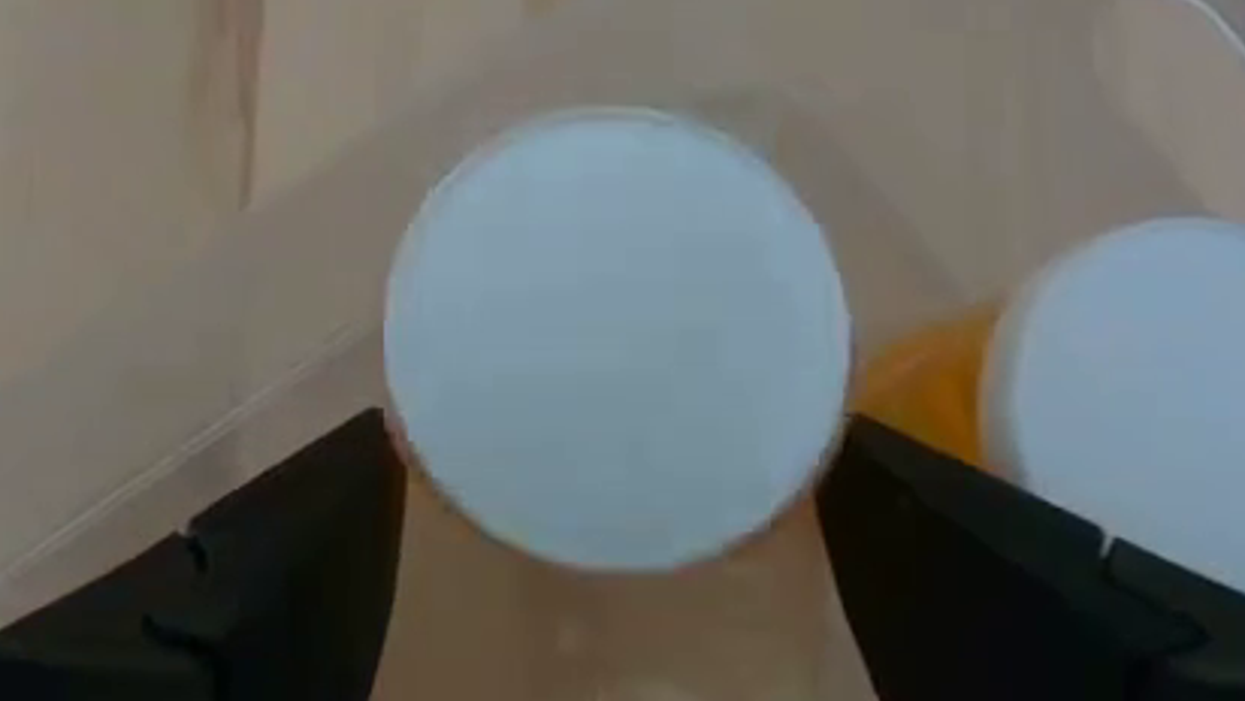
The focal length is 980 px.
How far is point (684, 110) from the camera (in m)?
0.185
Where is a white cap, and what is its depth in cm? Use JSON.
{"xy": [620, 327], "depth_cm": 8.3}
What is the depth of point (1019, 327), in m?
0.103
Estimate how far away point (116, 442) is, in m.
0.166
